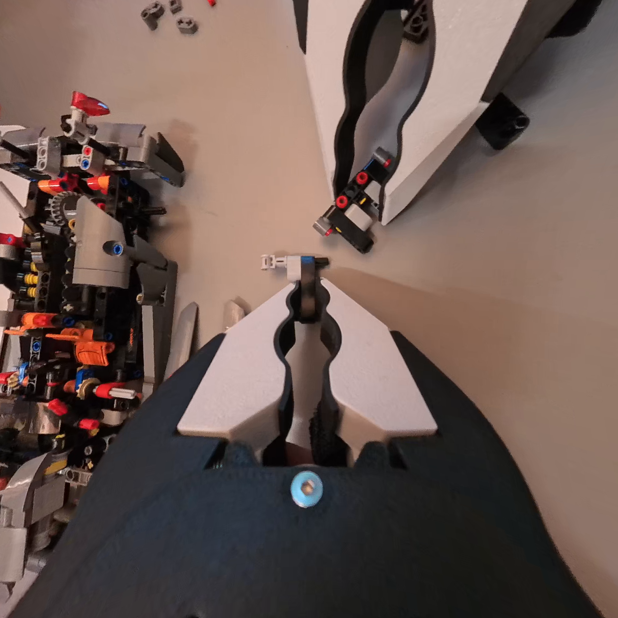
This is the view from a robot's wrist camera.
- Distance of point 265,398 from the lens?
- about 2.8 inches
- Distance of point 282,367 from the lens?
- about 3.2 inches
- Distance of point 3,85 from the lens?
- about 8.8 inches
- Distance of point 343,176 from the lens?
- about 5.3 inches
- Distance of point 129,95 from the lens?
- about 7.7 inches
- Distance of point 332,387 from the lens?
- about 2.9 inches
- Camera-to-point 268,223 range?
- about 6.5 inches
